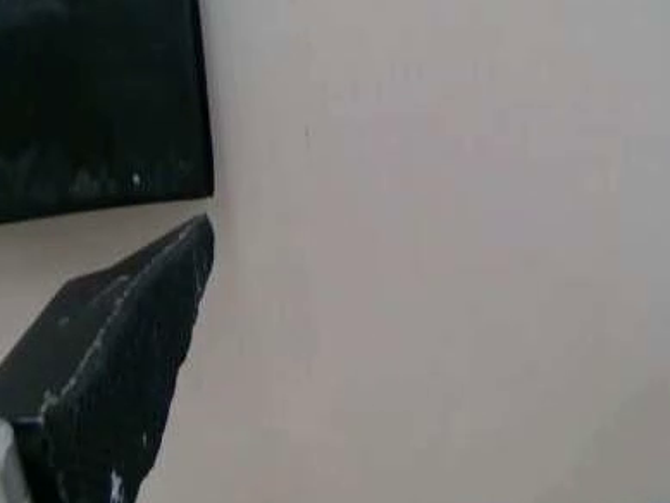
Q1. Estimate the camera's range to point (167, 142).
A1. Somewhere near 49.1 cm.

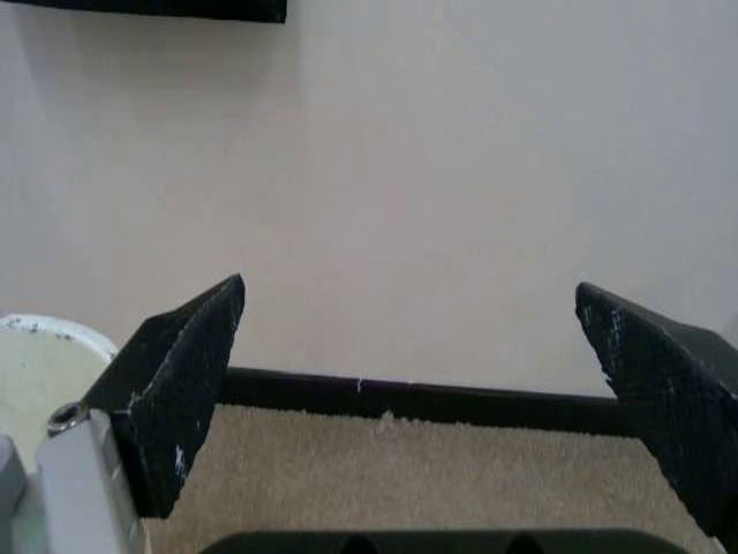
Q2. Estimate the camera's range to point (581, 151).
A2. Somewhere near 43.0 cm.

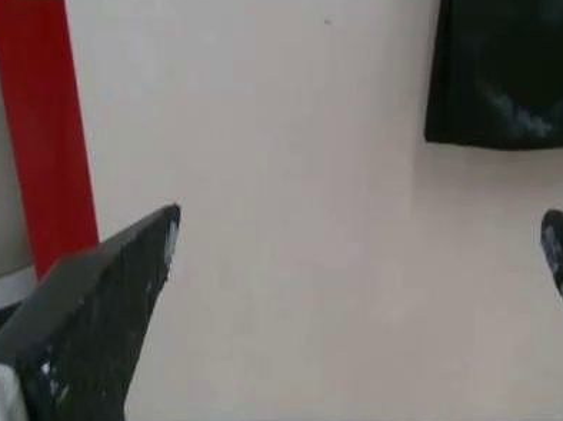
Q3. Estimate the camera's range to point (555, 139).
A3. Somewhere near 46.0 cm.

